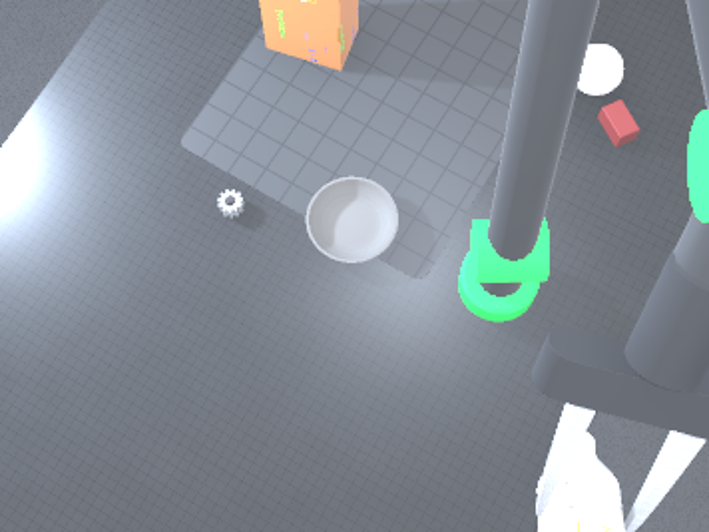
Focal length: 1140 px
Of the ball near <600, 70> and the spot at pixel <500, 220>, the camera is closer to the spot at pixel <500, 220>.
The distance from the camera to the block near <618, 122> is one hundred twenty-six centimetres.
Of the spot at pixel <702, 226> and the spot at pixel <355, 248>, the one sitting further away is the spot at pixel <355, 248>.
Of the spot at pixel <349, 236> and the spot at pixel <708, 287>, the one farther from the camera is the spot at pixel <349, 236>.
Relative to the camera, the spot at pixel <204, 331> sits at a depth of one hundred twenty-one centimetres.
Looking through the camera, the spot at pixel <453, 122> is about one hundred twenty-nine centimetres away.
